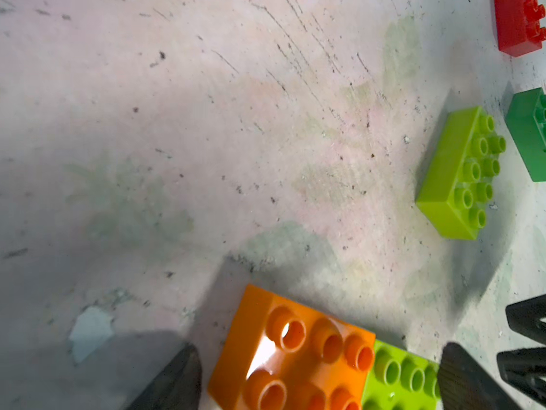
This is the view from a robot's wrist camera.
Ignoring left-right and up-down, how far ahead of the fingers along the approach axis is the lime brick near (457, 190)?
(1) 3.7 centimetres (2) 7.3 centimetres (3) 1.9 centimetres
2

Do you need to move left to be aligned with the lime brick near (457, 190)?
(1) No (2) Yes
1

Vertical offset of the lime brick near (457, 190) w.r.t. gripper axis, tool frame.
0.7 centimetres up

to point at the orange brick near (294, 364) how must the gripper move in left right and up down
0.8 centimetres to the left / 0.4 centimetres down

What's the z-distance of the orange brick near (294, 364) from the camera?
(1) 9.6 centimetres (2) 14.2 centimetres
1

